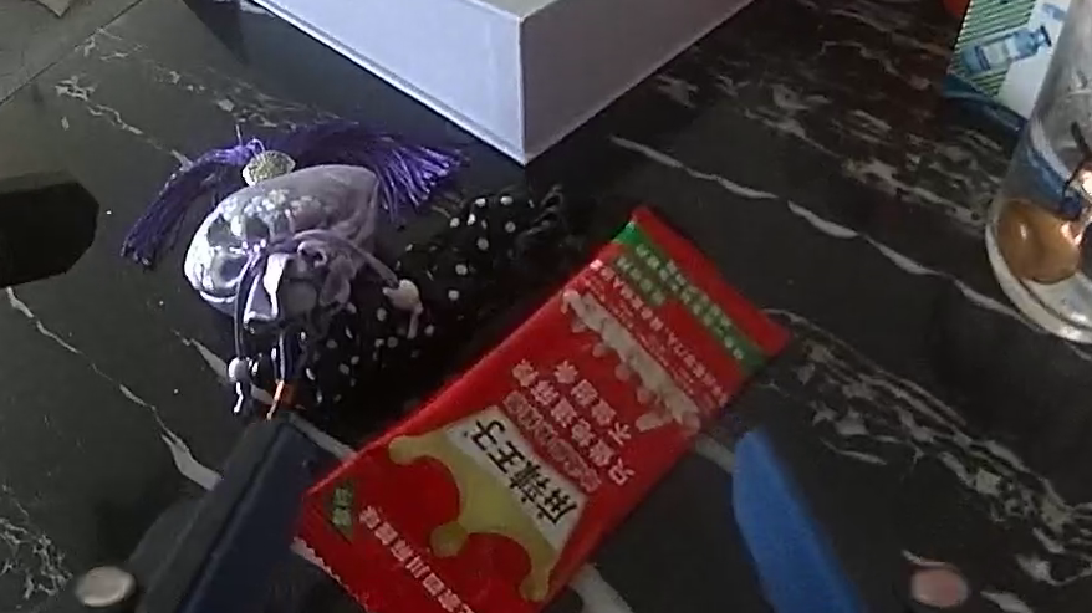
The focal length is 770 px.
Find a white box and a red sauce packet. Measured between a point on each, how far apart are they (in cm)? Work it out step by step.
White box: at (484, 27), depth ≈ 24.9 cm
Red sauce packet: at (470, 510), depth ≈ 17.4 cm
Difference in the image plane ≈ 13.4 cm
Depth difference = 24.9 - 17.4 = 7.5 cm
Distance = sqrt(difference in the image plane^2 + depth difference^2) = sqrt(13.4^2 + 7.5^2) = 15.4 cm
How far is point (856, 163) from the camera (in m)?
0.28
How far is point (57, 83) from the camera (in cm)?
33.2
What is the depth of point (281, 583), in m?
0.18
